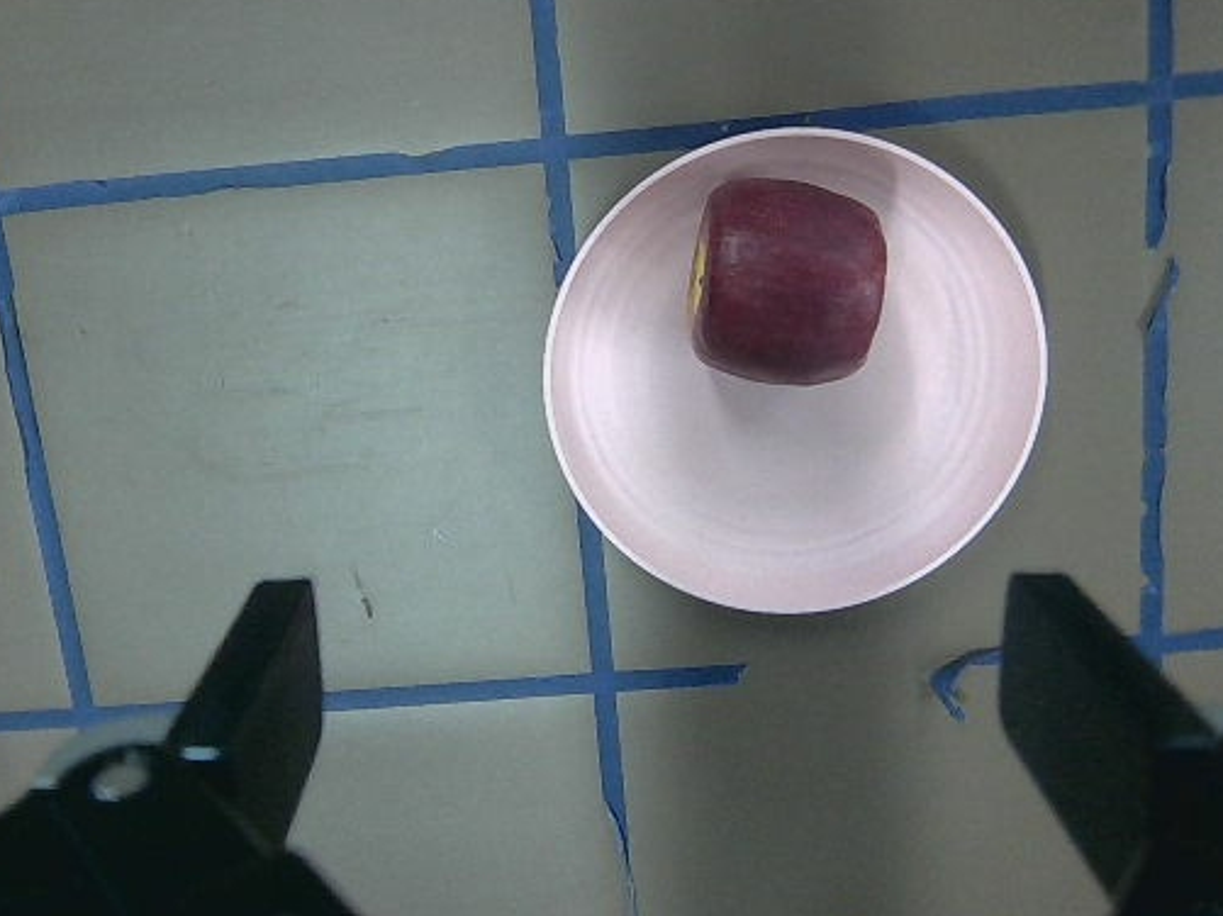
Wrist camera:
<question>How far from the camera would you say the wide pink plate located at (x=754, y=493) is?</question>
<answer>approx. 19.0 in</answer>
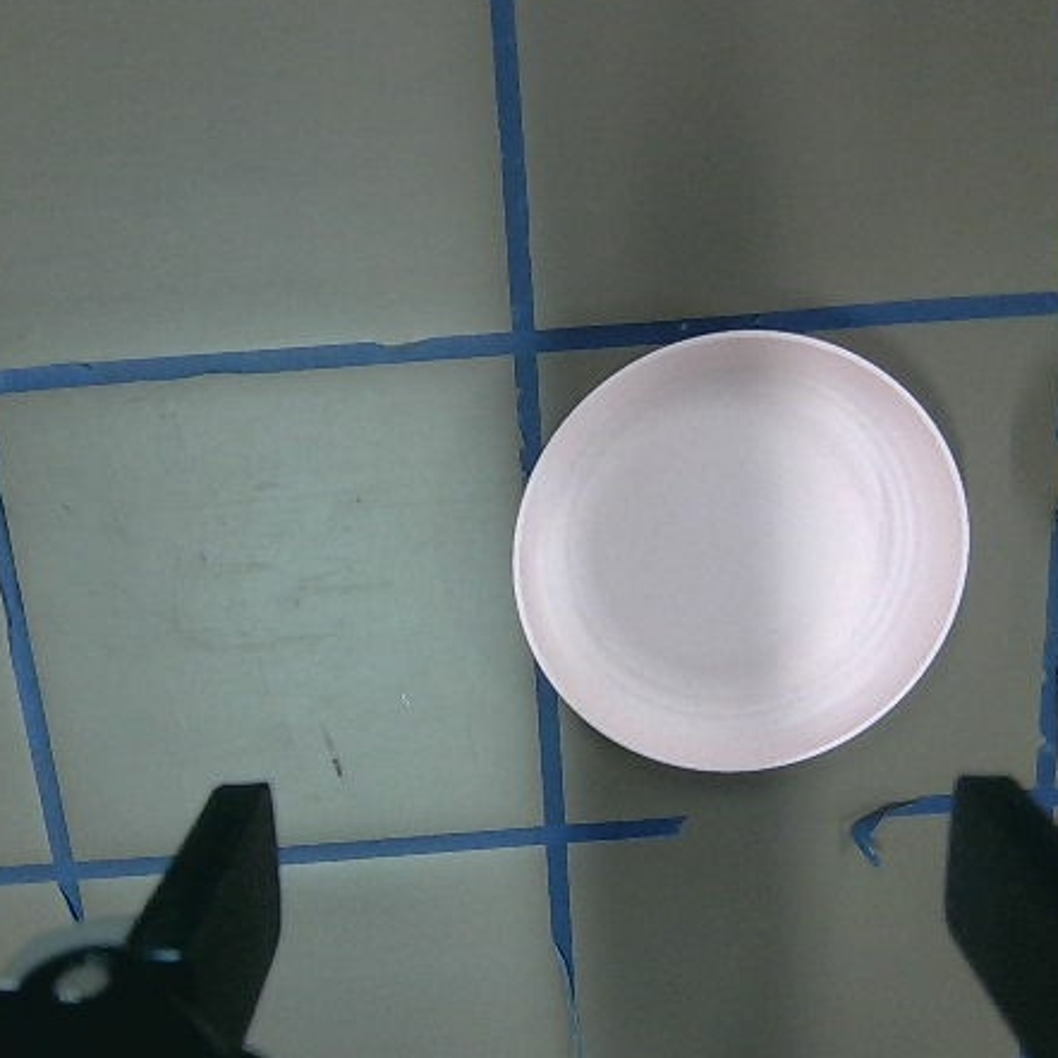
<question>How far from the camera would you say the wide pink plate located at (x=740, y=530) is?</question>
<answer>approx. 19.8 in</answer>
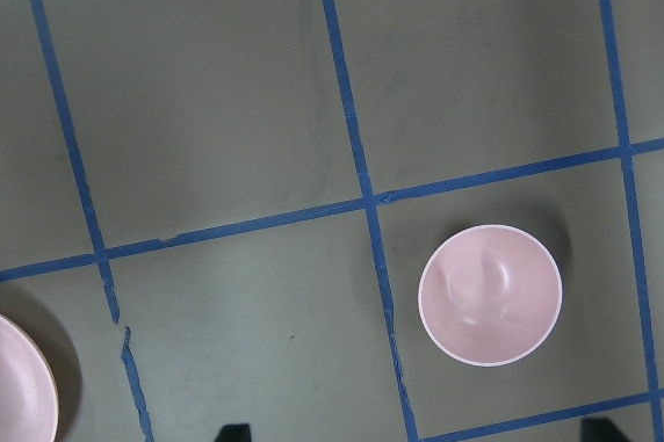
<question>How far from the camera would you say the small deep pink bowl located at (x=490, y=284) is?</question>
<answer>approx. 19.3 in</answer>
